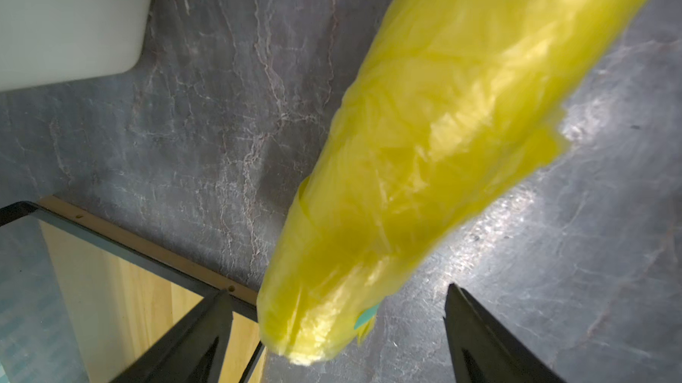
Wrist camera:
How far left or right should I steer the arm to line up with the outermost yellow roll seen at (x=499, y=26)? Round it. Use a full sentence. The lateral offset of the outermost yellow roll seen at (x=499, y=26) from the gripper fingertips is 4 centimetres to the right.
